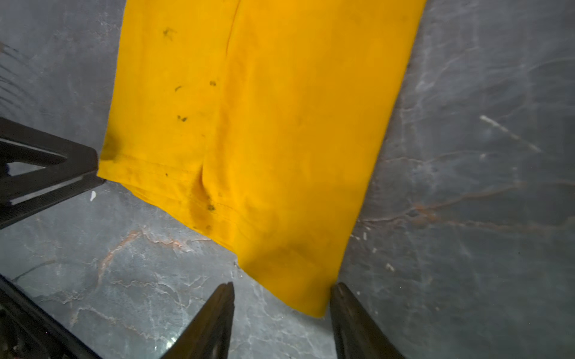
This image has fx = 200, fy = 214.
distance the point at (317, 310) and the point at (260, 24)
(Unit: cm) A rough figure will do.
Best guess: 14 centimeters.
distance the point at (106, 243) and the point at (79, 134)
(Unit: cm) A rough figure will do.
Best guess: 11 centimeters.
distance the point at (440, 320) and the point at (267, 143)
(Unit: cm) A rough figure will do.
Best guess: 11 centimeters.
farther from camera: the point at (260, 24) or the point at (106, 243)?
The point at (106, 243) is the farther one.
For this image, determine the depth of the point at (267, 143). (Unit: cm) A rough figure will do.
Roughly 11 centimeters from the viewpoint.
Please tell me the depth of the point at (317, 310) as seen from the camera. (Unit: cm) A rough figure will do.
About 10 centimeters.
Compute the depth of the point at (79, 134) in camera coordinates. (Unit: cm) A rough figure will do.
It's about 20 centimeters away.
